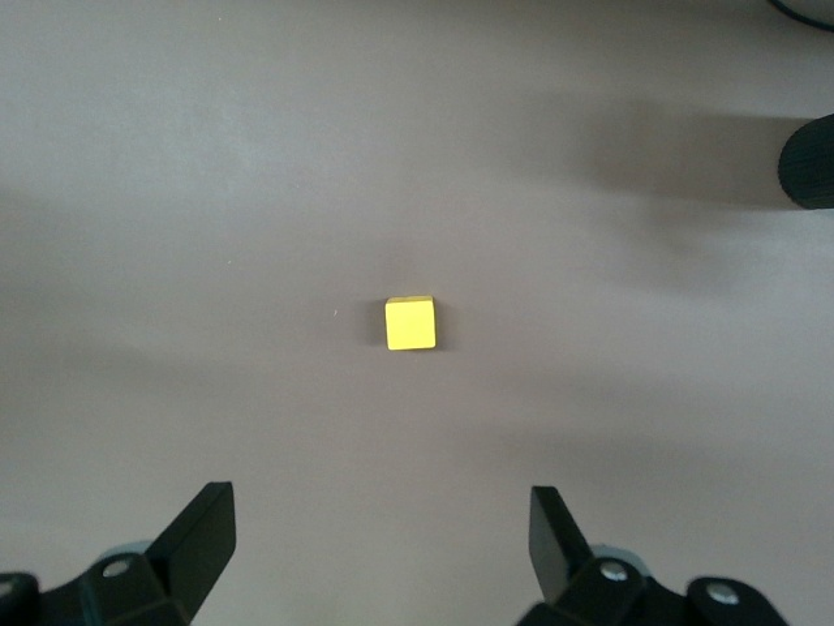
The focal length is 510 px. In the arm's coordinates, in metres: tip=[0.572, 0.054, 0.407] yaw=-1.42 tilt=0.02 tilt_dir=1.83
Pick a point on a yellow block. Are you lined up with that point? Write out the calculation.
Yellow block: at (409, 316)
Where the gripper would land: (413, 331)
Gap right in the picture ~ -0.004 m
Gap up in the picture ~ 0.017 m
Picture right, in the arm's axes = (cos(yaw), sin(yaw)) = (cos(-1.42), sin(-1.42)) = (0.150, -0.989)
Picture up, in the arm's axes = (-sin(yaw), cos(yaw)) = (0.989, 0.150)
Move = gap right * picture right + gap up * picture up = -0.004 * (0.150, -0.989) + 0.017 * (0.989, 0.150) = (0.016, 0.007) m
Goal = tip + move = (0.572, 0.054) + (0.016, 0.007) = (0.588, 0.061) m
Length of the move = sqrt(0.016**2 + 0.007**2) = 0.017 m
Lined up (within 0.02 m)? 0.017 < 0.02, so yes
